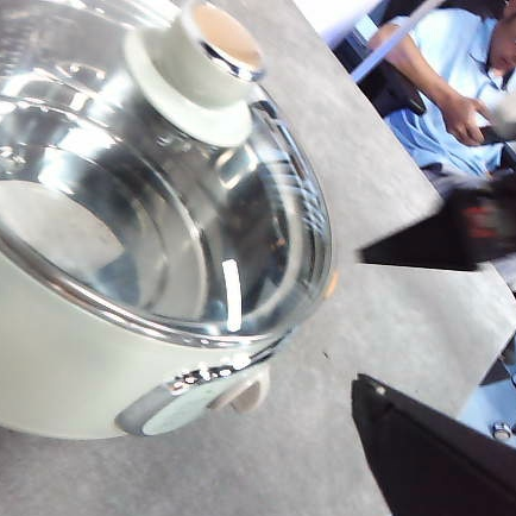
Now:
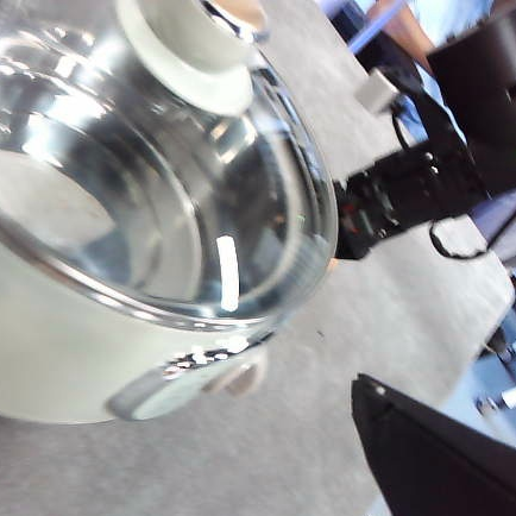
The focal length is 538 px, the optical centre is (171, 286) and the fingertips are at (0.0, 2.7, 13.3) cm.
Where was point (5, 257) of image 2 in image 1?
[21, 278]
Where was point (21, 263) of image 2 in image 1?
[36, 284]
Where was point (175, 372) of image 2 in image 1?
[181, 388]
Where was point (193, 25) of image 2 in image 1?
[195, 65]
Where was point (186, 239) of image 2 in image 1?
[192, 262]
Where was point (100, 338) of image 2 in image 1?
[109, 354]
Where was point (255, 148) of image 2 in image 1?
[256, 175]
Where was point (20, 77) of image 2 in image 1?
[35, 112]
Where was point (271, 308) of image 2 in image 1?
[273, 327]
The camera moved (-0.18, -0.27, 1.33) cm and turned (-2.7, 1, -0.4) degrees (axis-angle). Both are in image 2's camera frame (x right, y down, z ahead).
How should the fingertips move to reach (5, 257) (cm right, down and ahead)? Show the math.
Match in image 1: (21, 278)
Lens distortion: small
Without the rotation = (21, 278) rotated by (2.7, -1, 0.4) degrees = (11, 251)
Shift in x = 11 − 5 = 6 px, too small to triangulate
Depth ≈ 17.6 cm
Right of the camera = (x − centre x) × depth ÷ focal length = (5 − 171) × 17.6 ÷ 538 = -5.4 cm
Down from the camera = (y − centre y) × depth ÷ focal length = (257 − 286) × 17.6 ÷ 538 = -0.9 cm
From the fingertips = (right, down, depth) − fingertips = (-5.4, -0.9, 17.6) − (0.0, 2.7, 13.3) = (-5.4, -3.6, 4.3) cm
If I closed now, would that point be between the fingertips? no
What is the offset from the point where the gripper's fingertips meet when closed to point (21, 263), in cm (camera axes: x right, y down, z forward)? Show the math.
Match in image 1: (36, 284)
Lens distortion: small
Without the rotation = (36, 284) rotated by (2.7, -1, 0.4) degrees = (26, 258)
Shift in x = 26 − 21 = 5 px, too small to triangulate
Depth ≈ 17.6 cm
Right of the camera = (x − centre x) × depth ÷ focal length = (21 − 171) × 17.6 ÷ 538 = -4.9 cm
Down from the camera = (y − centre y) × depth ÷ focal length = (263 − 286) × 17.6 ÷ 538 = -0.8 cm
From the fingertips = (right, down, depth) − fingertips = (-4.9, -0.8, 17.6) − (0.0, 2.7, 13.3) = (-4.9, -3.5, 4.3) cm
If I closed now, would that point be between the fingertips? no
